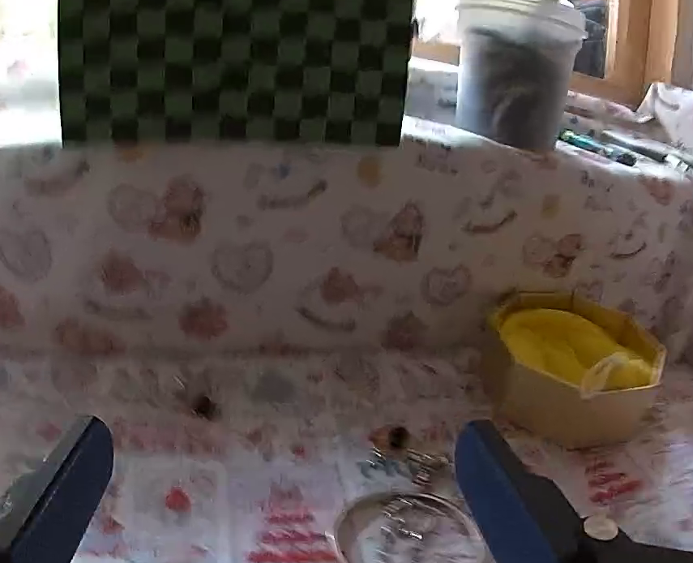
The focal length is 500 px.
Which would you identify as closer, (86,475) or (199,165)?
(86,475)

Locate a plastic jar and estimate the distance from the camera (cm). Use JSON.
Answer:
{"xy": [514, 71], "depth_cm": 29.2}

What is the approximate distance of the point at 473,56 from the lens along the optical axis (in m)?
0.306

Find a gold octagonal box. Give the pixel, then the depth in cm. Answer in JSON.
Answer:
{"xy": [575, 420], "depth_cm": 24.8}

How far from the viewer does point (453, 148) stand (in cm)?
28.4

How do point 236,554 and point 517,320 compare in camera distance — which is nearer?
point 236,554

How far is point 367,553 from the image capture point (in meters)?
0.188

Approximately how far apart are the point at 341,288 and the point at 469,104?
0.508 feet

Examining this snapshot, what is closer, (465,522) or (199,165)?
(465,522)

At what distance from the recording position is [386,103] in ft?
0.785

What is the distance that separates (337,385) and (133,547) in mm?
156

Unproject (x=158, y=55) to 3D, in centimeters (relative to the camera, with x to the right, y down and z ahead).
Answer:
(-8.3, -10.4, 19.9)

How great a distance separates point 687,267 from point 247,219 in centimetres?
37.2

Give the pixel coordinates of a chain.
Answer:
(395, 545)

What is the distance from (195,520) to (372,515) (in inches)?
3.09

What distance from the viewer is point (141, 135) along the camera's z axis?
0.216 metres

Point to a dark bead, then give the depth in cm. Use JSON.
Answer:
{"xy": [203, 406], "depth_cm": 25.6}

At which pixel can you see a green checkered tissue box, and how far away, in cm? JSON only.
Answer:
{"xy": [234, 15], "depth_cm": 19.9}

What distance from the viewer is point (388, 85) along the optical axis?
23.5cm

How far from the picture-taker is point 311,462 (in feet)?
0.768

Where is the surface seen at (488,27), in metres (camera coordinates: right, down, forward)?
(0.097, -0.163, 0.285)

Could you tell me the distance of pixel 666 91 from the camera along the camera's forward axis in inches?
16.41
